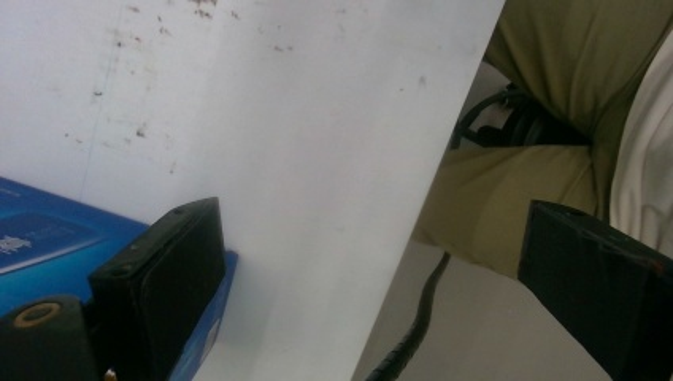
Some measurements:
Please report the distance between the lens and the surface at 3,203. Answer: Around 27.4 centimetres.
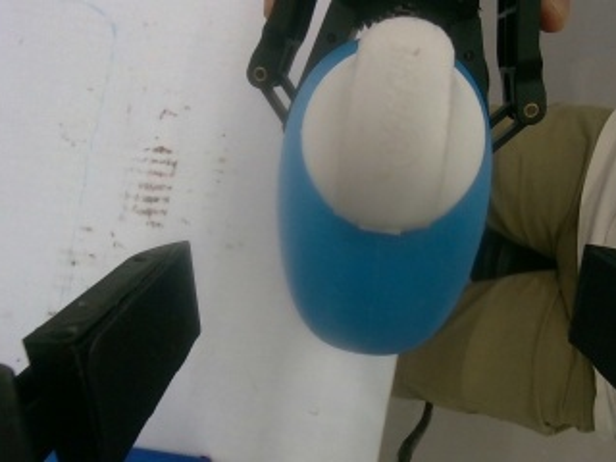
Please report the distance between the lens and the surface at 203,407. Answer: Around 37.2 centimetres.
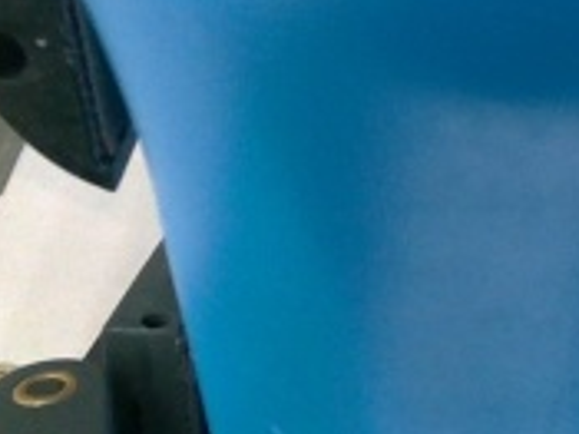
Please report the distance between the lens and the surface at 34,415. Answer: Around 7.0 centimetres.
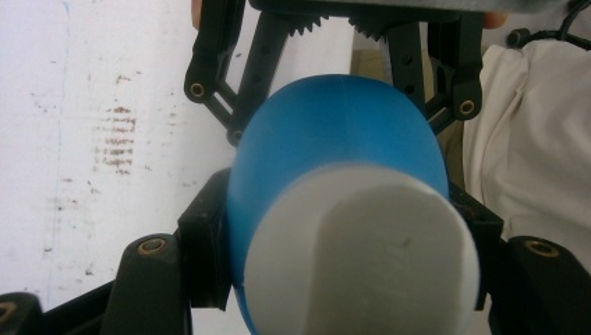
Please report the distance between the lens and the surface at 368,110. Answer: Around 6.6 centimetres.
